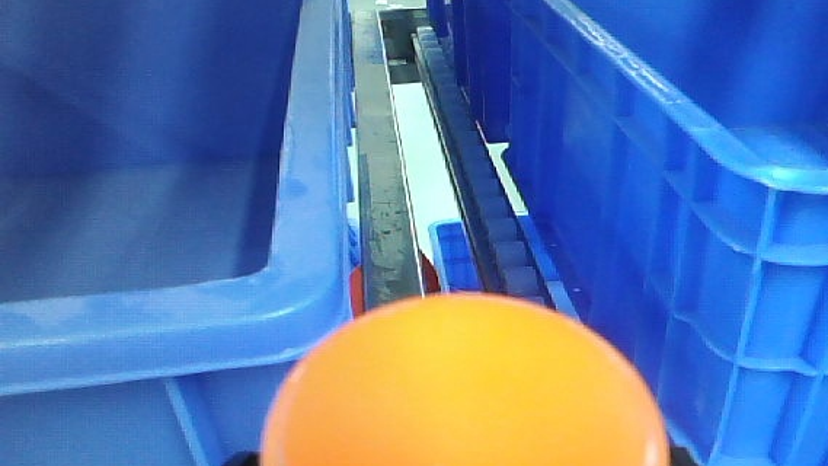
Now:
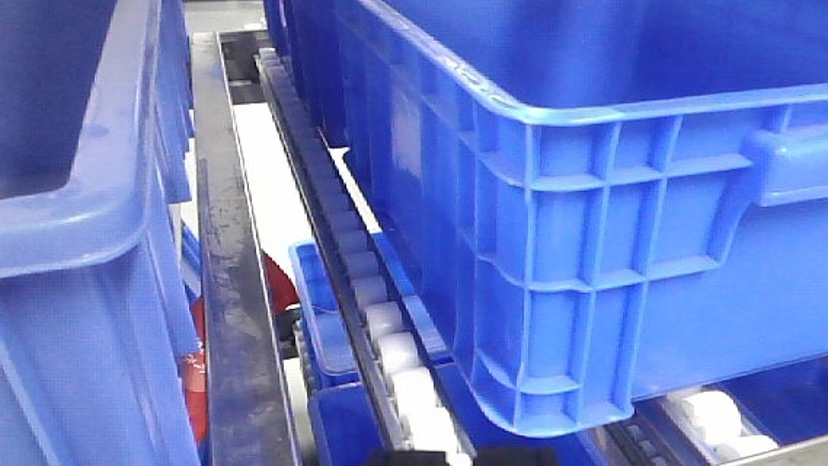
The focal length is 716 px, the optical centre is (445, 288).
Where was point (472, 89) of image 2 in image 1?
[695, 132]
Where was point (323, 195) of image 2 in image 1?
[480, 197]
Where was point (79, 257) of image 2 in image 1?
[283, 351]
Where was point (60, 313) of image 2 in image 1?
[252, 399]
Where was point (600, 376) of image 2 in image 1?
[806, 461]
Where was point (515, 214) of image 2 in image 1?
[730, 277]
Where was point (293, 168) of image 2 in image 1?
[449, 162]
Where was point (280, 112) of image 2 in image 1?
[436, 100]
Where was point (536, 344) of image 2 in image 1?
[736, 422]
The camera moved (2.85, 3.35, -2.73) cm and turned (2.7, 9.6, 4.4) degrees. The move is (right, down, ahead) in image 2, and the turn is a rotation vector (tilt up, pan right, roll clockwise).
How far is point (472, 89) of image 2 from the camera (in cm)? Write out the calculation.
In image 1: (695, 132)
Lens distortion: small
Without the rotation = (695, 132) rotated by (-2.7, -9.6, -4.4) degrees = (555, 159)
Shift in x = 555 - 472 = 83 px
Pixels from centre = 555 - 445 = 110 px
Depth = (focal length · move right - pixels from centre · move ahead) / shift = (716 · 2.85 - 110 · (-2.73)) / 83 = (2040.6 - (-300.3)) / 83 = 2340.9 / 83 = 28.2 cm
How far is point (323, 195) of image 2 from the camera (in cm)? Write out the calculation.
In image 1: (480, 197)
Lens distortion: small
Without the rotation = (480, 197) rotated by (-2.7, -9.6, -4.4) degrees = (354, 233)
Shift in y = 233 - 195 = 38 px
Pixels from centre = 233 - 288 = -55 px
Depth = (focal length · move down - pixels from centre · move ahead) / shift = (716 · 3.35 - (-55) · (-2.73)) / 38 = (2398.6 - 150.15) / 38 = 2248.45 / 38 = 59.2 cm
